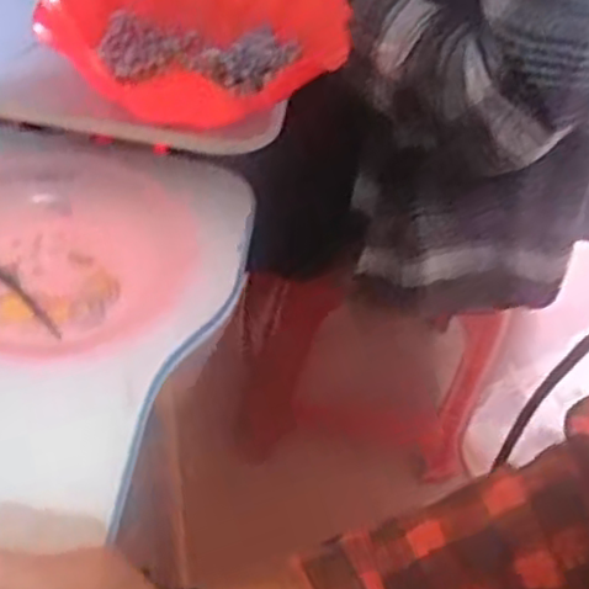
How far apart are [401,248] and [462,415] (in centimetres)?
46.4

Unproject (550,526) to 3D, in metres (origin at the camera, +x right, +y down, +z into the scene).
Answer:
(0.122, 0.111, 0.427)

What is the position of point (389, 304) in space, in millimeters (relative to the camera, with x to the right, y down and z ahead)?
(97, 9, 884)

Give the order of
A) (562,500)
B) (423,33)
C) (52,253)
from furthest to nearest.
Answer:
(423,33)
(52,253)
(562,500)

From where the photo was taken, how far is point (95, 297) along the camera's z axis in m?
0.56

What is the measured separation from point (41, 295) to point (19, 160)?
0.12m

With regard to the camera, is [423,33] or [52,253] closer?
[52,253]

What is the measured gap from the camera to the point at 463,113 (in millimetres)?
679

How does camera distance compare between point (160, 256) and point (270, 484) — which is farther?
point (270, 484)

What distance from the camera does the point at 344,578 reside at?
42.8 centimetres

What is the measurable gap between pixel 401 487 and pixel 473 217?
541 mm

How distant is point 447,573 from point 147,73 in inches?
16.39

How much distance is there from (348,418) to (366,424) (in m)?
0.03

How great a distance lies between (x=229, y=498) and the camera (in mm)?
1151

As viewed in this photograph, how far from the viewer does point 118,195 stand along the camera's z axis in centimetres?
64.0

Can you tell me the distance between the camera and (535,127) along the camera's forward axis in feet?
2.17

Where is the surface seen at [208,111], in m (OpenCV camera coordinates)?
(-0.061, -0.131, 0.578)

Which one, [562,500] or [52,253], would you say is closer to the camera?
[562,500]

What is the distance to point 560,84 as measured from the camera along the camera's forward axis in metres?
0.64

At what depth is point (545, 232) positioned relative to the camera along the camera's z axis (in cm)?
82.9

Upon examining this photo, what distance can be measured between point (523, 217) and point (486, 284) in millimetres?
81

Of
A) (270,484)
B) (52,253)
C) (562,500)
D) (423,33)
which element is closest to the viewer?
(562,500)

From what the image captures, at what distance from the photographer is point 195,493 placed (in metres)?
1.13
